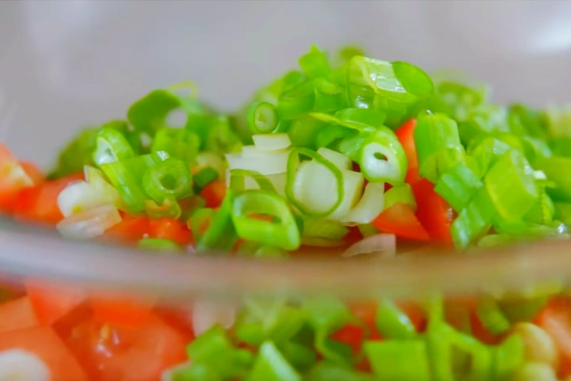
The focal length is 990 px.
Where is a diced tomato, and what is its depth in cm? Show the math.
Position in the image: (42, 201)
Endpoints: (15, 218), (82, 174)
Size in the image = √((82 - 15)² + (218 - 174)²) = 80 px
Real size ≈ 1.5 cm
Distance from the camera = focal length · real size / size in the image = 990 · 1.5 / 80 = 18.6 cm
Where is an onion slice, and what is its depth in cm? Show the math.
Position in the image: (89, 222)
Endpoints: (59, 231), (118, 214)
Size in the image = √((118 - 59)² + (231 - 214)²) = 61 px
Real size ≈ 1.1 cm
Distance from the camera = focal length · real size / size in the image = 990 · 1.1 / 61 = 17.9 cm
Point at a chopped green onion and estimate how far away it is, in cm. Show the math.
Position in the image: (160, 109)
Endpoints: (127, 118), (195, 100)
Size in the image = √((195 - 127)² + (118 - 100)²) = 70 px
Real size ≈ 1.5 cm
Distance from the camera = focal length · real size / size in the image = 990 · 1.5 / 70 = 21.2 cm
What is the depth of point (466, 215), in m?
0.163
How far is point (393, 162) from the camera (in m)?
0.171
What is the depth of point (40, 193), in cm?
19.0
